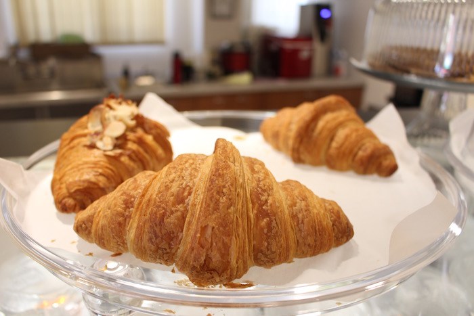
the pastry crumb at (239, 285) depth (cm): 36.5
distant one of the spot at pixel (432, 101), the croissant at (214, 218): spot at pixel (432, 101)
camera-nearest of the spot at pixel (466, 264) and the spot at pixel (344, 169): spot at pixel (466, 264)
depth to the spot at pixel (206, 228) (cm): 35.9
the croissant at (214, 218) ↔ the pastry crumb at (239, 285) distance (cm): 4.1
